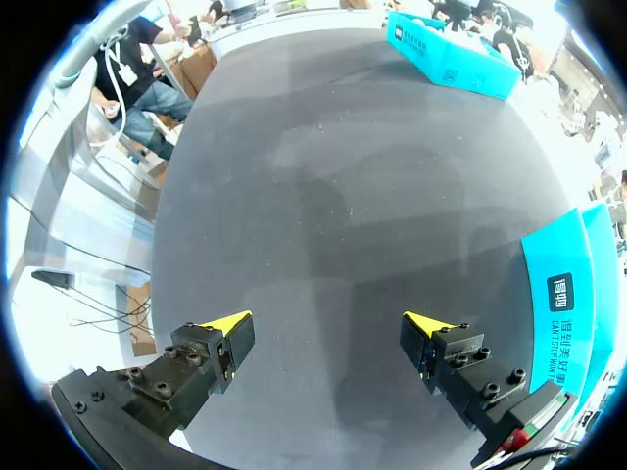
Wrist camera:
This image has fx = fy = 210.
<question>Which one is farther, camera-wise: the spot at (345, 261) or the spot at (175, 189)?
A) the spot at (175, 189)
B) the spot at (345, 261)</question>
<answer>A</answer>
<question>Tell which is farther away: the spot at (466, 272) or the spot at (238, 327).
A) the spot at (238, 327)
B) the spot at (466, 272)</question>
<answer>B</answer>
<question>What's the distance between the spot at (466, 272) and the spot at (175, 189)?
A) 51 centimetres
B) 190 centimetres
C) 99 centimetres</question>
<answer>A</answer>
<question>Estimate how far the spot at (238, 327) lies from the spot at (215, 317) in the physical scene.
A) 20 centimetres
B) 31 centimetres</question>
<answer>A</answer>
